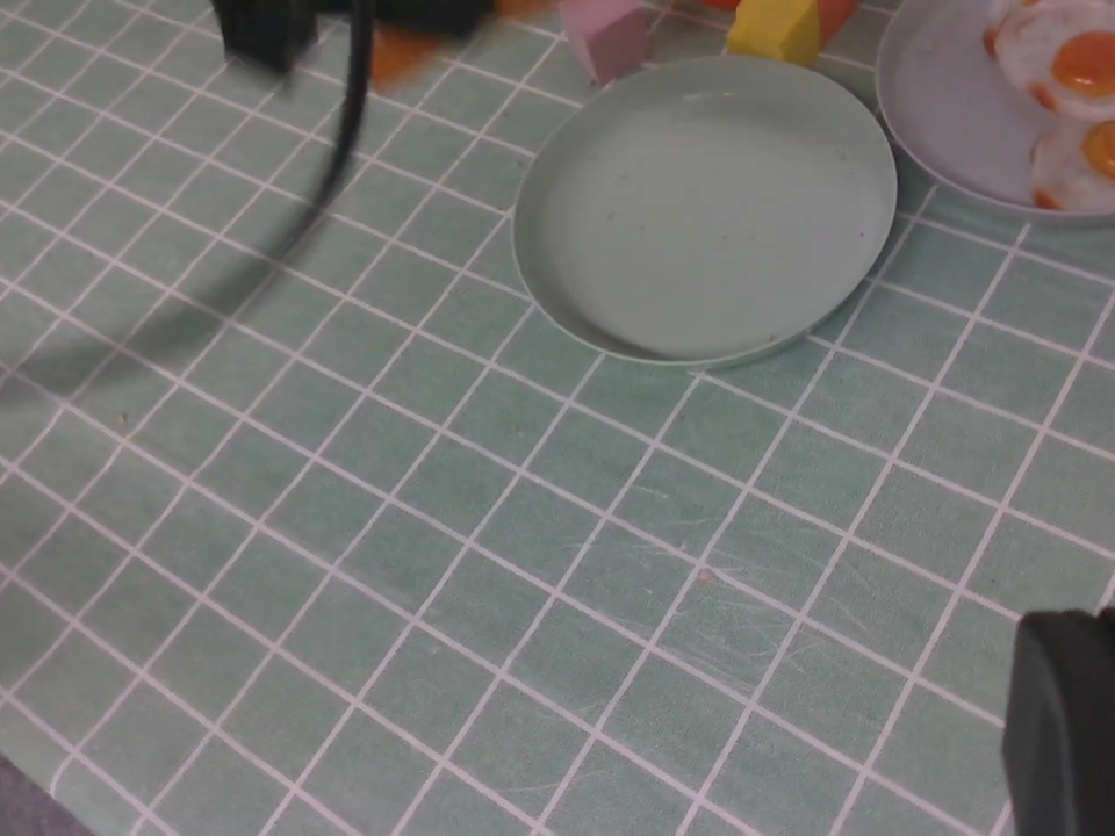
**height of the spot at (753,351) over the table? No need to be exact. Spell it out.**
Two centimetres

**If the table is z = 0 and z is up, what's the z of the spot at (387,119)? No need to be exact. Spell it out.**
Zero centimetres

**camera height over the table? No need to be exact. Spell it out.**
Forty-one centimetres

